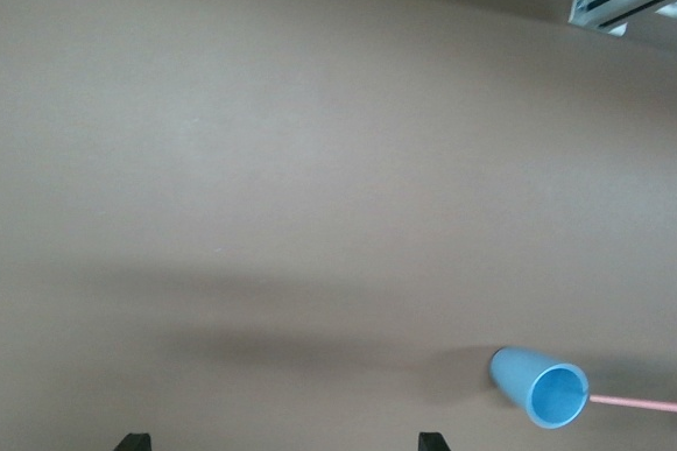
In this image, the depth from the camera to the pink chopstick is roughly 65 centimetres.
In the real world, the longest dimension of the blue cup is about 11 centimetres.
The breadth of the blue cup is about 7 centimetres.
